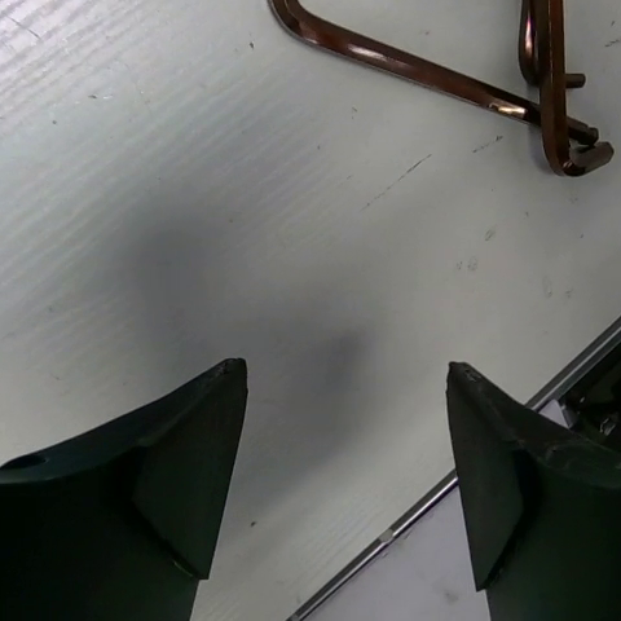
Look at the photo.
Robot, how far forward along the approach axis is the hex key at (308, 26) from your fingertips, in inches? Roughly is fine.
4 inches.

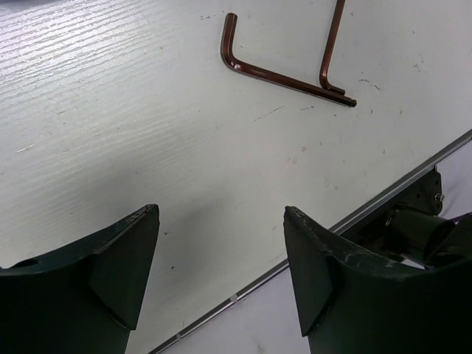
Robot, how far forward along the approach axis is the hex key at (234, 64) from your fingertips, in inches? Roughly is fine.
6 inches.

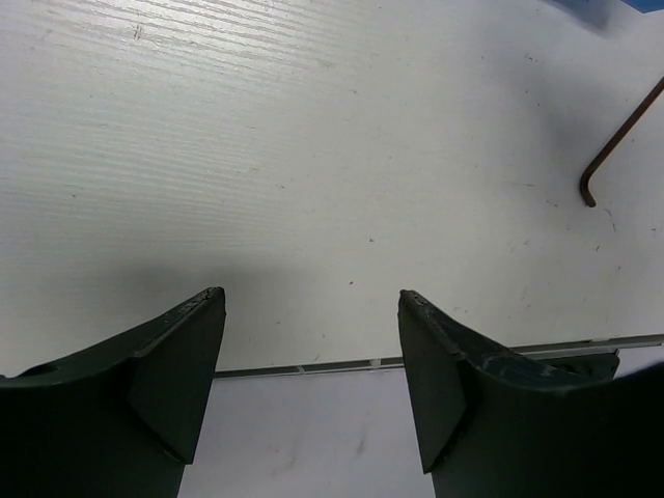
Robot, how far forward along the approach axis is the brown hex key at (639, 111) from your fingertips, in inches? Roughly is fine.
10 inches.

